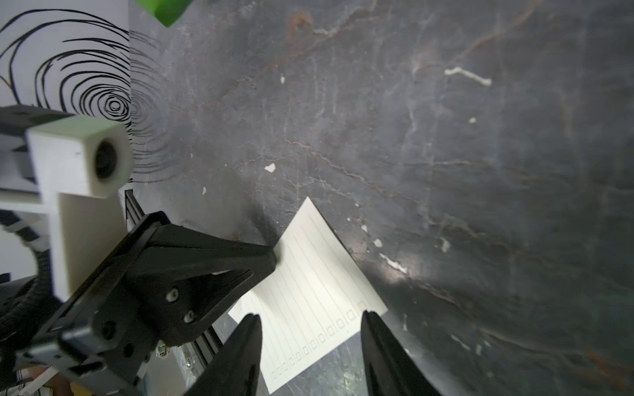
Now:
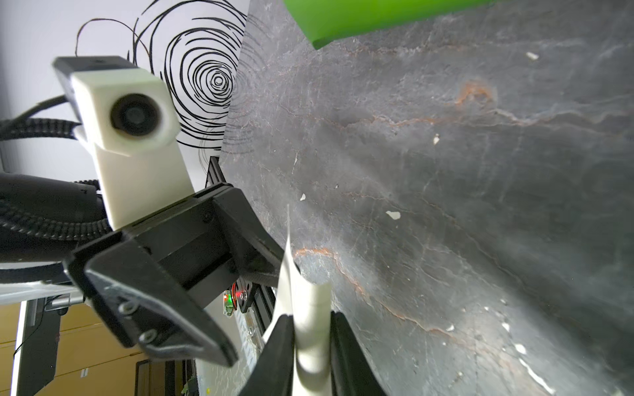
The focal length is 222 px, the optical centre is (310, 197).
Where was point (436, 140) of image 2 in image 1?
[282, 79]
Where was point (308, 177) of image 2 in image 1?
[203, 168]
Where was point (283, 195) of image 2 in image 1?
[189, 197]
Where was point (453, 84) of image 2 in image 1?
[282, 22]
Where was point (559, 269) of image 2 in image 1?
[382, 151]
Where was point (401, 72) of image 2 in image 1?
[246, 29]
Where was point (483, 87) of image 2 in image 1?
[301, 15]
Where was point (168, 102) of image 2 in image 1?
moved
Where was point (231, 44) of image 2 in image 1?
[120, 64]
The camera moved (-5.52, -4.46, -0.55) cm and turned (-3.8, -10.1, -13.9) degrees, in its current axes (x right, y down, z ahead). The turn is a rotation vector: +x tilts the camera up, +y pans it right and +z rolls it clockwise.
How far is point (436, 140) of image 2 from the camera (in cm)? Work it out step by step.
Same point in image 1: (282, 79)
Lens distortion: small, but non-square pixels can throw off triangulation
Depth by eye ≈ 14.1 cm
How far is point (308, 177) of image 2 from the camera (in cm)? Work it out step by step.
Same point in image 1: (203, 168)
Lens distortion: small
Corrected for the turn = (203, 168) rotated by (3.8, 10.1, 13.9) degrees = (257, 136)
Shift in x = 257 - 308 = -51 px
Pixels from centre = 257 - 310 = -53 px
Depth = (focal length · move right - pixels from centre · move ahead) / shift = (222 · (-5.52) - (-53) · (-0.55)) / (-51) = (-1225.44 - 29.15) / (-51) = -1254.59 / (-51) = 24.6 cm
